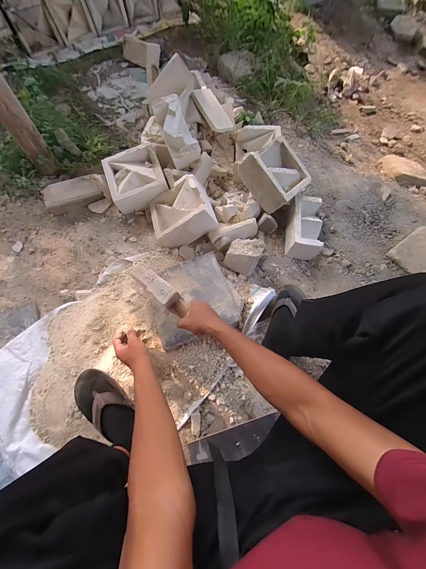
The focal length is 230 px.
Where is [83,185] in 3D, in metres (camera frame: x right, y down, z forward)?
(-0.495, -0.374, 0.879)

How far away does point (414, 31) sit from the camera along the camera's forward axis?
5.359 ft

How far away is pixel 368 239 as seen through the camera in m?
0.859

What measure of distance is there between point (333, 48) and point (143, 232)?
6.473 feet

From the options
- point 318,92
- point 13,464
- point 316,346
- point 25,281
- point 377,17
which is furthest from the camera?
point 377,17

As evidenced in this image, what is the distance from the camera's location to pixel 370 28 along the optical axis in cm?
165.3

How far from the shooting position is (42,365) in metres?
0.686

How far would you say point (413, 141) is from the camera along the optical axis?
1389 millimetres

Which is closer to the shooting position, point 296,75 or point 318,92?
point 296,75

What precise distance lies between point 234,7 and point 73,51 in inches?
36.92

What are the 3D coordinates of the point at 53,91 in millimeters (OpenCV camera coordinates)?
(-779, -939, 1125)

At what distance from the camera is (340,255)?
82.8 centimetres

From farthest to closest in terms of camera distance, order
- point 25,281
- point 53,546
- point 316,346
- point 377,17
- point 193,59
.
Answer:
point 377,17, point 193,59, point 25,281, point 316,346, point 53,546

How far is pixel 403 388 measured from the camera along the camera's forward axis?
0.294 m

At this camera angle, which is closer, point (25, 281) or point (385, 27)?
point (25, 281)

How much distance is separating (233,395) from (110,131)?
4.062 ft

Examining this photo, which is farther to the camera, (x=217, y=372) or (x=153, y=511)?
(x=217, y=372)

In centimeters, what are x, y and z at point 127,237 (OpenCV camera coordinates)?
(-31.9, -17.5, 86.2)

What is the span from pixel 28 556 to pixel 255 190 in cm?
89.9

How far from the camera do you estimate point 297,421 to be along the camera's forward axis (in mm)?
356

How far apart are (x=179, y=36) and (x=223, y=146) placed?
97.4 cm

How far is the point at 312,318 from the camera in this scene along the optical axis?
0.485 m

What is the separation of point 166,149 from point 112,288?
590 millimetres
